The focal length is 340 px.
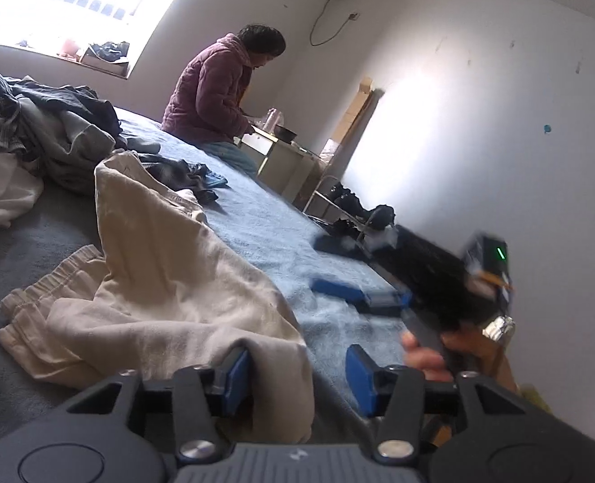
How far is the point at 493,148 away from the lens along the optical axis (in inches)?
64.16

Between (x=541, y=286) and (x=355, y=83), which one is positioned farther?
(x=355, y=83)

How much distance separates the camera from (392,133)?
2.023 metres

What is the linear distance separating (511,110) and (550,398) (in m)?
1.643

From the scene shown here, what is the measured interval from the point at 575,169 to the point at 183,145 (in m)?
1.951

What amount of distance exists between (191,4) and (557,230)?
2.597 metres

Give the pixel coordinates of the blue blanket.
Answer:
[304, 245]

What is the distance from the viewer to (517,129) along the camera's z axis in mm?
1543

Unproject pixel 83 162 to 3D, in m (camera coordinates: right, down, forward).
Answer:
(-0.317, -0.125, 0.417)

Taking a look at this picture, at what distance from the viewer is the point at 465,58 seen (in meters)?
1.743

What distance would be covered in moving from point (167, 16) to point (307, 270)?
206.7 centimetres

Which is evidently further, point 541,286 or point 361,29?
point 361,29

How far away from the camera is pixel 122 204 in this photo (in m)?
0.264

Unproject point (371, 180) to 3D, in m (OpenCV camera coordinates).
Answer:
(0.467, -0.393, 2.072)

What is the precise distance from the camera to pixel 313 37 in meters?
2.472

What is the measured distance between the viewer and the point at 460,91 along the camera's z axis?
1.760 metres

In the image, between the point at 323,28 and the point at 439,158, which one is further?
the point at 323,28

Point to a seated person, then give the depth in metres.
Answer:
(222,87), 1.355 metres

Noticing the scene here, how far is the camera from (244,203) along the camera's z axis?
856 mm
